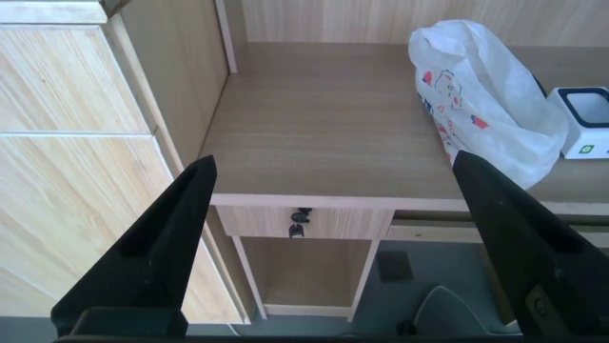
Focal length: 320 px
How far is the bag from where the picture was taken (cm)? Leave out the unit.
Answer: 40
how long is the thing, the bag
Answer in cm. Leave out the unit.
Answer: 30
